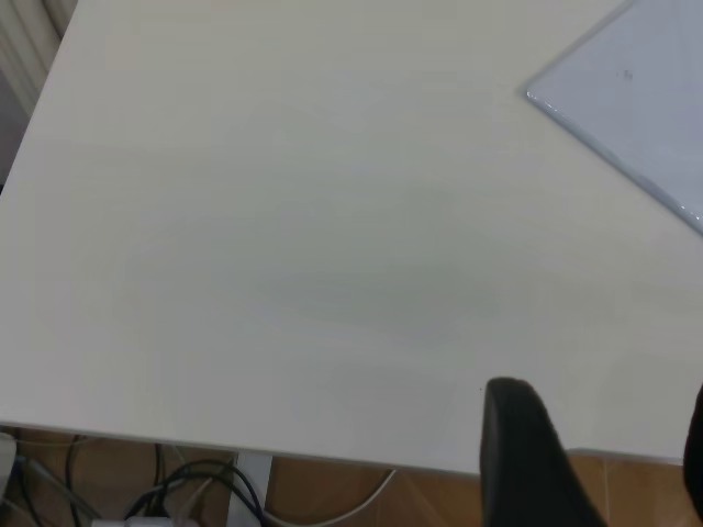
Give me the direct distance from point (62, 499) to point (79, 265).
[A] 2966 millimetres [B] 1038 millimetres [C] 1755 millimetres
[B]
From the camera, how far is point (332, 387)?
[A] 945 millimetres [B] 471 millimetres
[B]
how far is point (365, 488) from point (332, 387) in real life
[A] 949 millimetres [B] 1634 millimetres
[A]
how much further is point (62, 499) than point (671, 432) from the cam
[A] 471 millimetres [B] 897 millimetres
[B]
